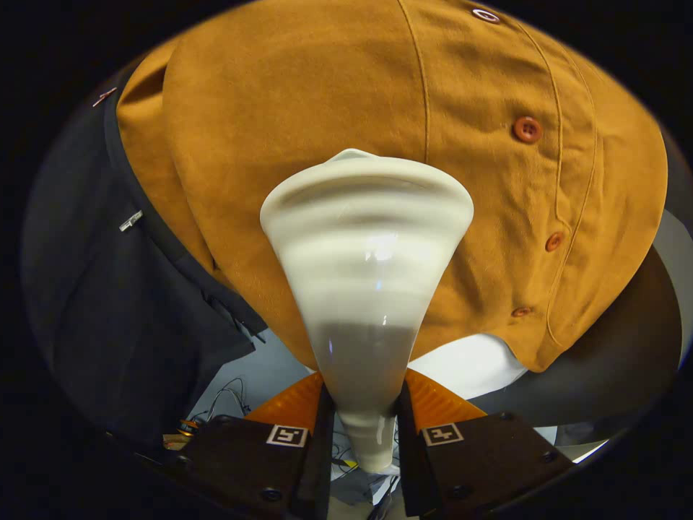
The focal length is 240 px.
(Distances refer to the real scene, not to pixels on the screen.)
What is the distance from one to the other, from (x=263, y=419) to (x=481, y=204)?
0.146m

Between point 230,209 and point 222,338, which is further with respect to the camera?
point 222,338

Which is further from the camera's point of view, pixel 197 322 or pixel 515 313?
pixel 197 322

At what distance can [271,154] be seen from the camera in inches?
3.56

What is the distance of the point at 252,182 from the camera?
9.9cm

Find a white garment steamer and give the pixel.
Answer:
(364, 289)

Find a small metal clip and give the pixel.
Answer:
[131, 221]

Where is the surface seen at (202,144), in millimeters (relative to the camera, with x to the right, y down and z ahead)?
(-68, -61, 81)

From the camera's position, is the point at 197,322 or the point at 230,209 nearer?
the point at 230,209

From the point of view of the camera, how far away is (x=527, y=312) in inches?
5.55

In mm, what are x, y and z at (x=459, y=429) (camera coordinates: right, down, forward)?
(38, 68, 54)

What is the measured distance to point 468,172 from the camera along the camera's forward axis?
0.283 feet

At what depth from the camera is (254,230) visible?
0.383 feet

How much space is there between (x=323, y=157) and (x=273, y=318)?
0.125 m

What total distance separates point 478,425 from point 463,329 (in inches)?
4.47

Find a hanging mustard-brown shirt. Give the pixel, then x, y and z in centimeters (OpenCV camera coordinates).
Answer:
[303,108], at (-1.9, -7.1, 7.7)

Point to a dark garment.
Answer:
(115, 303)

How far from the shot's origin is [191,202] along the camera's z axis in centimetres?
10.4

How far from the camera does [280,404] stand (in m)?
0.088

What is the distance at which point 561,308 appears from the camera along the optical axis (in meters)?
0.142

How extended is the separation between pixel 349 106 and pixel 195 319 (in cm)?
86.4
